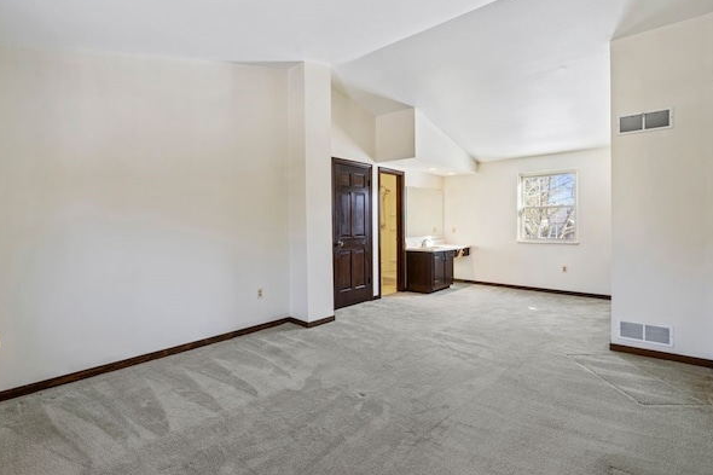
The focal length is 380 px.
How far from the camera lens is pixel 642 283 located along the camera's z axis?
3369 mm

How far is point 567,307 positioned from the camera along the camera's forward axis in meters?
5.23

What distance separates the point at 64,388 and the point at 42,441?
0.77m

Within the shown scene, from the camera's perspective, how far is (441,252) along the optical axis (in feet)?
20.9

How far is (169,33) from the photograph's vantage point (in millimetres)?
3003

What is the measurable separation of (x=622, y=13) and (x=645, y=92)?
0.69 m

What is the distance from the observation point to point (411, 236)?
7.11 metres

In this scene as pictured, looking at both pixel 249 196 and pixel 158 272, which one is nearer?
pixel 158 272

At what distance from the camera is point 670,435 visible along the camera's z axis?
2.17m

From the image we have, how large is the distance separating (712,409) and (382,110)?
464cm

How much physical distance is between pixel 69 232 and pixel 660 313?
4.87 metres

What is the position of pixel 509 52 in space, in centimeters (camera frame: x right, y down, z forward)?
(150, -181, 373)

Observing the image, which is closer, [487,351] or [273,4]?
[273,4]

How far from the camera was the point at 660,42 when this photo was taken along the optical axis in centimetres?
322

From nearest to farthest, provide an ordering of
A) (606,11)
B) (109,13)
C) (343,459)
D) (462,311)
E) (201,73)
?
1. (343,459)
2. (109,13)
3. (606,11)
4. (201,73)
5. (462,311)

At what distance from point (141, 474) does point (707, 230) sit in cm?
421

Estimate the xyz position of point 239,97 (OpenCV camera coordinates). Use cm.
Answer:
(-123, -148, 402)

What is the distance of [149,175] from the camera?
336 cm

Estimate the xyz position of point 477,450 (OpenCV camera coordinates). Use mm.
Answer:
(641, 1122, 2048)

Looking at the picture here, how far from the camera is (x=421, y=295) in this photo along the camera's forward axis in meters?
6.11

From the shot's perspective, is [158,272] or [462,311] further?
[462,311]

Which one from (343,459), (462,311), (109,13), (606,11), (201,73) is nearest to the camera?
(343,459)

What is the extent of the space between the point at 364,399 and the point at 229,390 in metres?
0.99
